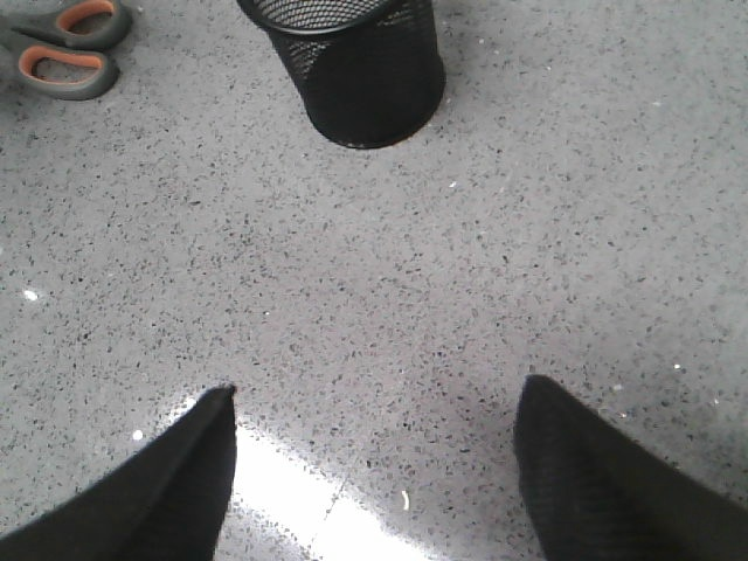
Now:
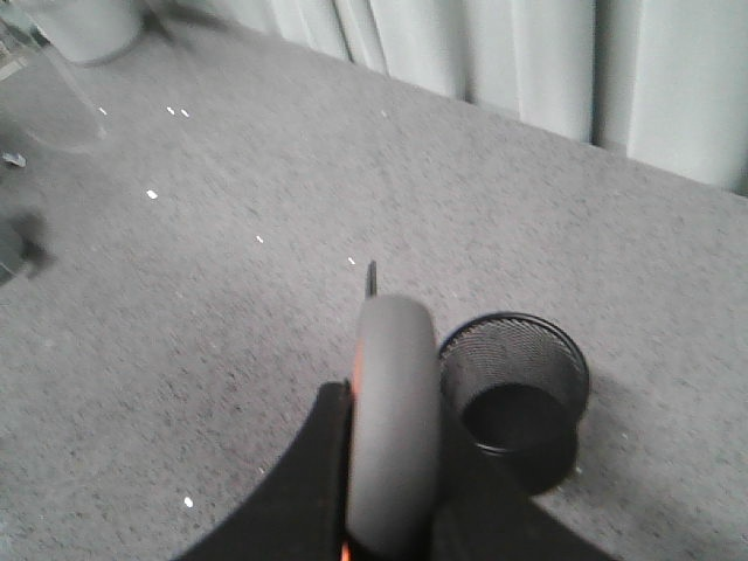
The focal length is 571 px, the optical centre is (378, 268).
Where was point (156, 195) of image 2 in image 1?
out of view
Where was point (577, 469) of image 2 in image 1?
[447, 100]
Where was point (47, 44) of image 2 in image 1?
out of view
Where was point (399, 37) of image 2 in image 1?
out of view
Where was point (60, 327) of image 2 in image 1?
out of view
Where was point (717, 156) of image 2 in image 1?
out of view
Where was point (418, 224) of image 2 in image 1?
out of view
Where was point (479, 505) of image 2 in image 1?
on the gripper
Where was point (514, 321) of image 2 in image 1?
out of view
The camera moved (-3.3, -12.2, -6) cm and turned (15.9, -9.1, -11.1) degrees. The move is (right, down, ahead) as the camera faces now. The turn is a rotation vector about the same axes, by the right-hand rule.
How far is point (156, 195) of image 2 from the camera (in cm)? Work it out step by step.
In image 1: out of view, so can't triangulate
Estimated depth ≈ 66.7 cm
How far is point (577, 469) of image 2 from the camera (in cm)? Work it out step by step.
In image 1: (447, 100)
Lens distortion: small
Without the rotation = (447, 100) rotated by (-15.9, 9.1, 11.1) degrees = (553, 284)
Parallax in y = 284 - 469 = -185 px
Pixels from centre = 284 - 268 = 16 px
Depth = (focal length · move down - pixels from centre · move ahead) / parallax = (571 · (-12.2) - 16 · (-6)) / (-185) = (-6966.2 - (-96)) / (-185) = -6870.2 / (-185) = 37.1 cm
